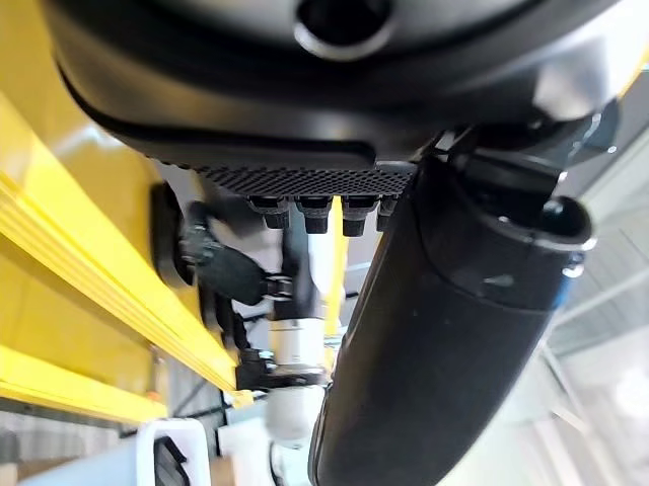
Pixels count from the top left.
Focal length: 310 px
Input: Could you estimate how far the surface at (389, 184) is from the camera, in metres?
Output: 0.081m.
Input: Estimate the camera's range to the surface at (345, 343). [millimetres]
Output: 93mm.
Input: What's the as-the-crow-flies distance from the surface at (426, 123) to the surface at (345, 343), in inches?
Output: 2.6in.
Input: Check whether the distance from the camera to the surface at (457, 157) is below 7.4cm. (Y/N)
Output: Y.
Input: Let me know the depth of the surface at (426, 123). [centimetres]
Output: 5.3cm.
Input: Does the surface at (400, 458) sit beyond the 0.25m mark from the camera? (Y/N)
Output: N.
